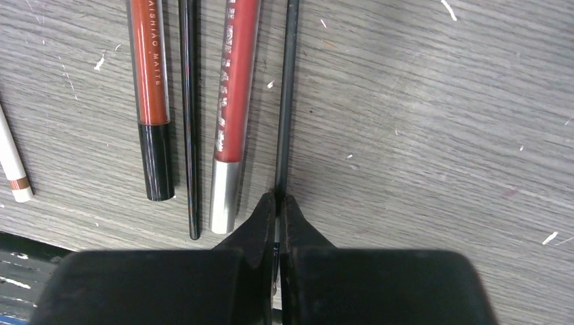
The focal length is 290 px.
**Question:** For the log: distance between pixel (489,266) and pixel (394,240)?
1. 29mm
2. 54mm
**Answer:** 2.

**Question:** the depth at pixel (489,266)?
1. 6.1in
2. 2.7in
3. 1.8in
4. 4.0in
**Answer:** 1.

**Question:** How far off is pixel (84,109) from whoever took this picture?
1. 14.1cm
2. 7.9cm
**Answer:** 1.

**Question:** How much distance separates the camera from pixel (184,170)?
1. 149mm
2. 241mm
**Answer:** 1.

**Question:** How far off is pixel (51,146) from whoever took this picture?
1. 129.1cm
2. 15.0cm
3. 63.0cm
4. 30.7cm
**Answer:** 2.

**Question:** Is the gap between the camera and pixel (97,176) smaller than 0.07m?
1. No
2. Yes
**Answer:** 1.

